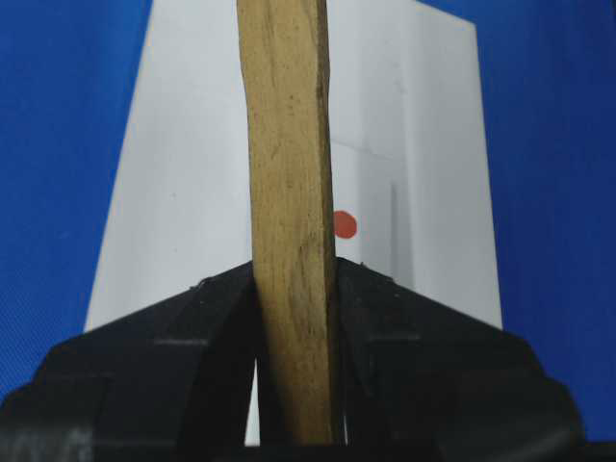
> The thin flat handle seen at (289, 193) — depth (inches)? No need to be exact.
Roughly 5 inches.
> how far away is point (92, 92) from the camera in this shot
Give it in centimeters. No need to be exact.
Its depth is about 30 centimeters.
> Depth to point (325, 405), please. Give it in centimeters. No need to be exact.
I'd estimate 12 centimeters.
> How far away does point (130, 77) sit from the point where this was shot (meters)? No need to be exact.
Its depth is about 0.31 meters.
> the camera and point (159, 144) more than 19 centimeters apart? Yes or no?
yes
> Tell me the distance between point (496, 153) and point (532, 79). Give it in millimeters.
Somewhere around 78 millimeters.
